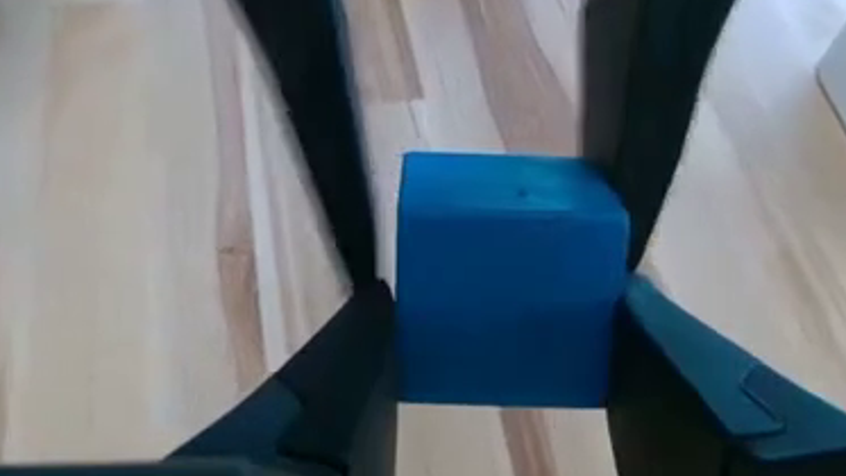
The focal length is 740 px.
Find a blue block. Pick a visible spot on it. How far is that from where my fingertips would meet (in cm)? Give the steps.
Where the fingertips would meet: pixel (489, 311), depth ~ 10.9 cm
Blue block: pixel (511, 218), depth ~ 9.6 cm
Ahead = object depth - fingertip depth = 9.6 - 10.9 = -1.3 cm
Right of the fingertips ~ 0.2 cm
Down from the fingertips ~ -1.4 cm
Straight-line distance = sqrt(ahead**2 + right**2 + down**2) = sqrt((-1.3)**2 + 0.2**2 + (-1.4)**2) = 1.9 cm
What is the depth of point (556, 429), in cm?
29.1
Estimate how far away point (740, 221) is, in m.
0.35
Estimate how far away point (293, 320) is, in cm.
30.0
